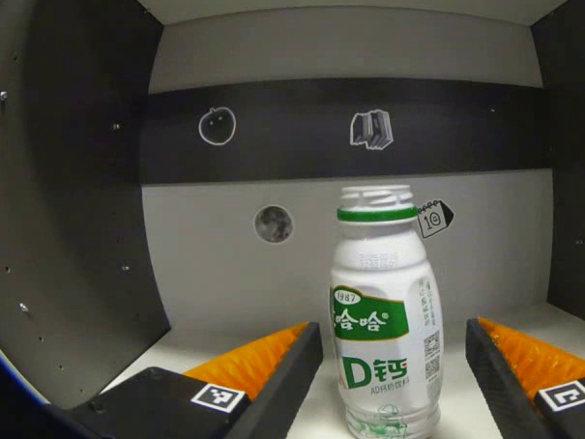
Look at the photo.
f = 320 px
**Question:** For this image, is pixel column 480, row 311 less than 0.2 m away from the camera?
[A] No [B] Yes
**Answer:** A

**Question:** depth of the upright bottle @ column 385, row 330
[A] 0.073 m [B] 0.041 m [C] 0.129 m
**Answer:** C

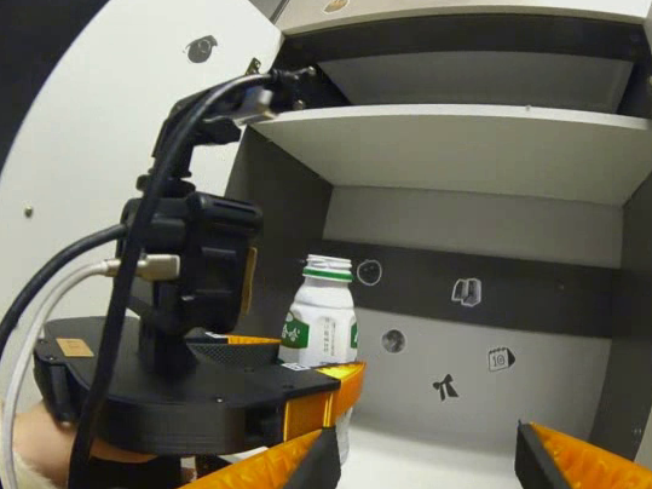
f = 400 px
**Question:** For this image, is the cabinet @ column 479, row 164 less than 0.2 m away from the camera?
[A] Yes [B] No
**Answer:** B

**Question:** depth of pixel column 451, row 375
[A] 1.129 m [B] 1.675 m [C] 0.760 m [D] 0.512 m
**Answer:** D

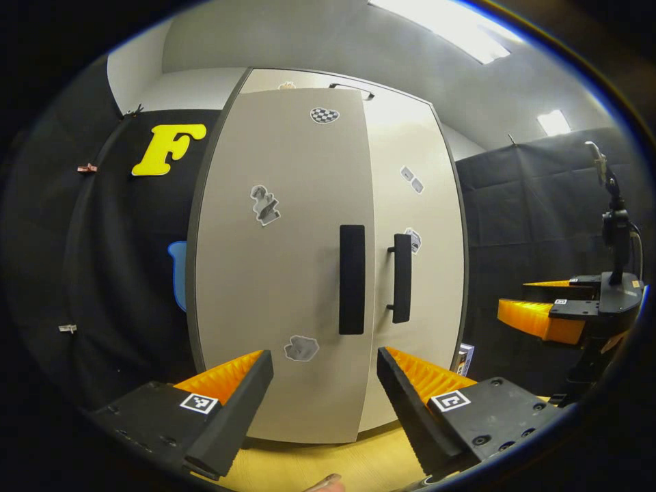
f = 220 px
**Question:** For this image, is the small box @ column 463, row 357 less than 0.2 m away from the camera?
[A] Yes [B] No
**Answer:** B

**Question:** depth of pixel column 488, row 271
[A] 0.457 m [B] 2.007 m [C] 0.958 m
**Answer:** C

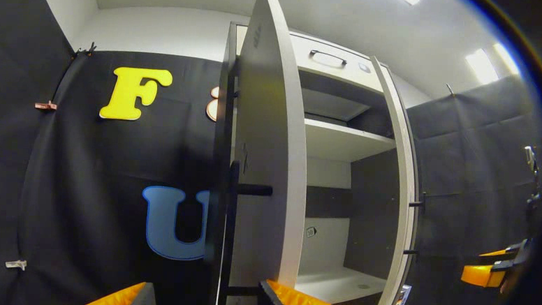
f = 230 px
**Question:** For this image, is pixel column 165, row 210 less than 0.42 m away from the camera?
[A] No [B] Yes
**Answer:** A

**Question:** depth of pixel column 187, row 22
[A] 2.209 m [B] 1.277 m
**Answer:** B

